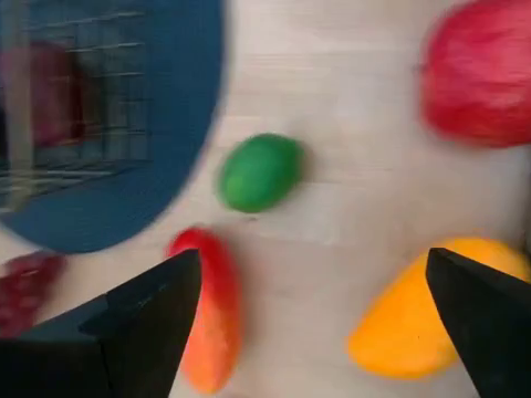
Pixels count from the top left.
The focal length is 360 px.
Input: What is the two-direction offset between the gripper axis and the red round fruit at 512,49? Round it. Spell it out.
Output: Right four inches, then up three inches
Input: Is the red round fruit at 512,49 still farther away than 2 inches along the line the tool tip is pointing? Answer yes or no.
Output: Yes
